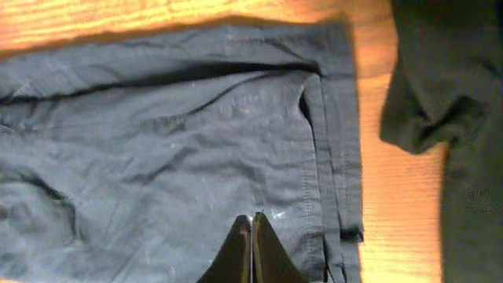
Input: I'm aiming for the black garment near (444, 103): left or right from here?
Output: right
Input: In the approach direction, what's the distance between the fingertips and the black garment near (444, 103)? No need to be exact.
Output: about 9 centimetres
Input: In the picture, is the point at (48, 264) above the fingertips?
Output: no
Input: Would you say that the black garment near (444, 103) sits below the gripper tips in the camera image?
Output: no
